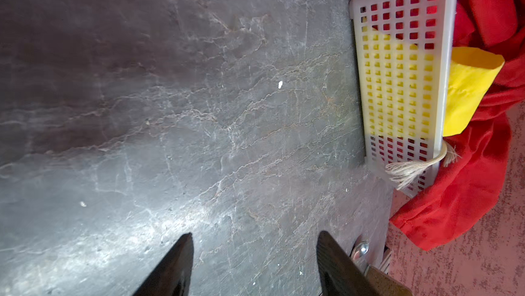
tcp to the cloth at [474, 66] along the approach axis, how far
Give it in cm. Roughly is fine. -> 13cm.
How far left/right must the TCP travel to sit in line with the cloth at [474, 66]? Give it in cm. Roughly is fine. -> Right: 20cm.
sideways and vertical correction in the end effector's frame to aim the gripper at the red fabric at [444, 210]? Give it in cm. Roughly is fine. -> Right: 27cm, down: 14cm.
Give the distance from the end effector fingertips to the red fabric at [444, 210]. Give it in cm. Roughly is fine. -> 34cm.
